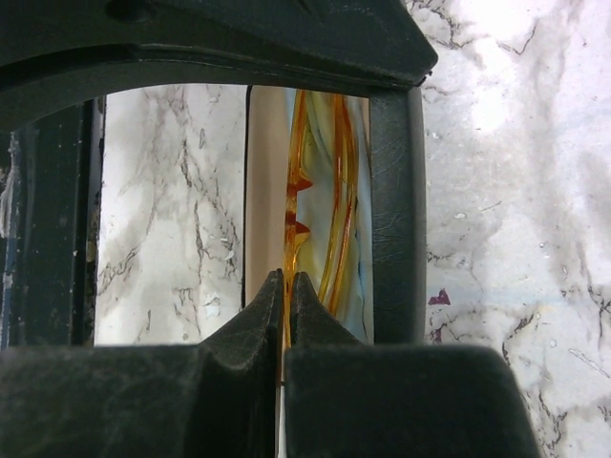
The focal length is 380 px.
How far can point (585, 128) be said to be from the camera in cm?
15.8

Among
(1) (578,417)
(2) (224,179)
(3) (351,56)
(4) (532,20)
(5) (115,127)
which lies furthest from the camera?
(5) (115,127)

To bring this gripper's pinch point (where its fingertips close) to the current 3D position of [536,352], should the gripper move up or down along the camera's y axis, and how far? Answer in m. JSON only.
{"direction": "down", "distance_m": 0.031}

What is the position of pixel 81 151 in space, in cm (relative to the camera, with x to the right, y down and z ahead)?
(-16.0, -5.7, 26.1)

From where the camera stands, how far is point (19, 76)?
85 millimetres

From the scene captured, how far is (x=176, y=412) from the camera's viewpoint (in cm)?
3.2

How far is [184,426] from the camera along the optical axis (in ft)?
0.111

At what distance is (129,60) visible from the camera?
0.303 ft

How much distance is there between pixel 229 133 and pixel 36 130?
16.6 centimetres

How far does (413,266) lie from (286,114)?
0.375 feet

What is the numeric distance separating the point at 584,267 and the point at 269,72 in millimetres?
147

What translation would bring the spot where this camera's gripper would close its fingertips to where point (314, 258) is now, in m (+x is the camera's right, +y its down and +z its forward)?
(0.009, -0.007, 0.023)

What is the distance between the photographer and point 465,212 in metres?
0.170

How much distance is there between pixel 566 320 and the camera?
0.501ft

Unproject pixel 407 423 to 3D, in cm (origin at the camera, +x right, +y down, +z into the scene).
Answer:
(0.8, 1.5, 2.9)

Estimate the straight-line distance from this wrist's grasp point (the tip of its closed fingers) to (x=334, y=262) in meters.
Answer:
0.027

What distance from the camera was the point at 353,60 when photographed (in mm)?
99

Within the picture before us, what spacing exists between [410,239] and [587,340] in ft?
0.339

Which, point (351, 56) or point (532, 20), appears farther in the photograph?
point (532, 20)

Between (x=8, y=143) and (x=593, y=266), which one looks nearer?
(x=593, y=266)

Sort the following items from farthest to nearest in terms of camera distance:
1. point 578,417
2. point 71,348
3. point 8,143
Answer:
point 8,143, point 578,417, point 71,348

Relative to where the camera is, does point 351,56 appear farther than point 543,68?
No

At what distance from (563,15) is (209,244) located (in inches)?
8.09

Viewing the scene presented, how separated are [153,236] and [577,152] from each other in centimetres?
22.4

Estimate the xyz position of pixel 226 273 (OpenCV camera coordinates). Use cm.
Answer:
(-4.5, 2.3, 20.9)

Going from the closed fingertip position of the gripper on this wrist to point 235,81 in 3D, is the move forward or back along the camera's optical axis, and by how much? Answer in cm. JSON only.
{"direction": "back", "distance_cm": 4.2}

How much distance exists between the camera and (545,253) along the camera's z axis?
0.518 feet
